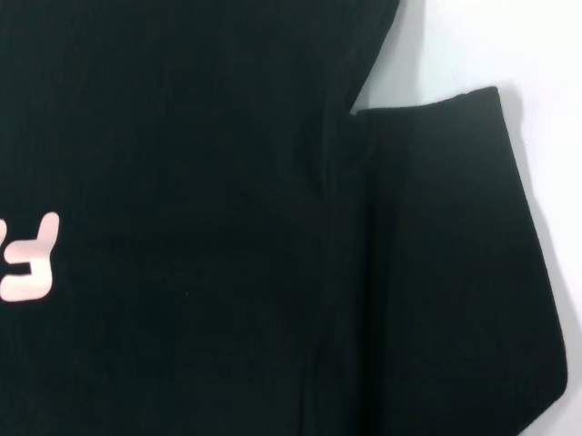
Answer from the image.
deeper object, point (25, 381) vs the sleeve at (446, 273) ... point (25, 381)
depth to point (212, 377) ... 23.6 centimeters
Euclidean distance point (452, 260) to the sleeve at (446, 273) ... 0.6 centimeters
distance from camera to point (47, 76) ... 33.4 centimeters
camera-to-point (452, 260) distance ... 21.4 centimeters
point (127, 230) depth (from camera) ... 27.7 centimeters
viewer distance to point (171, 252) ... 26.3 centimeters
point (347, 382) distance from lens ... 21.5 centimeters
